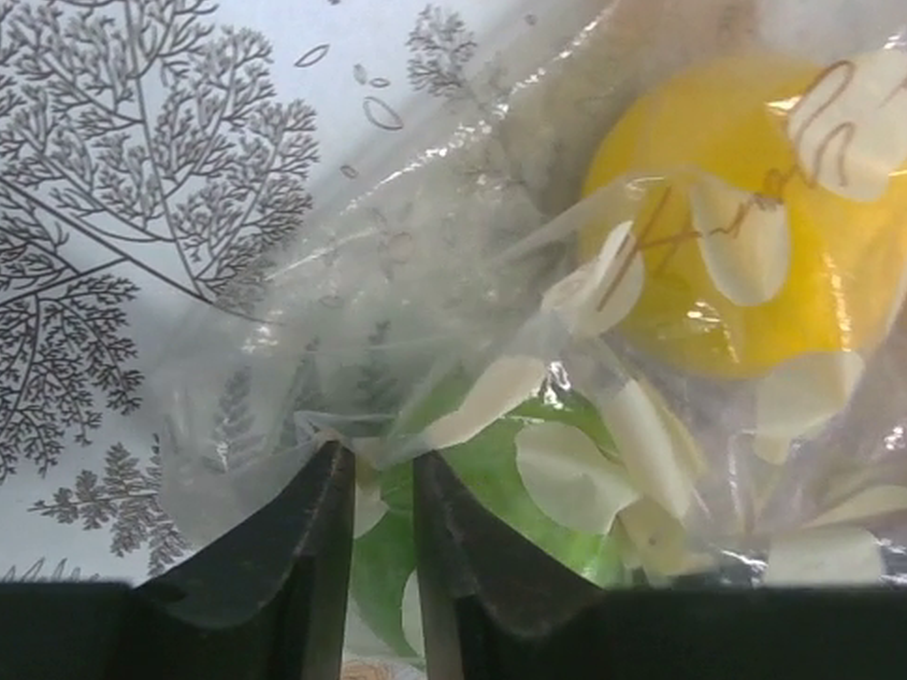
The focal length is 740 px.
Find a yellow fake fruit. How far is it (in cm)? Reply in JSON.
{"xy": [786, 180], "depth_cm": 15.5}
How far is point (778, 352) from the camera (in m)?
0.162
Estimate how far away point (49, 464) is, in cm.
15.1
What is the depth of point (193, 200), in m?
0.144
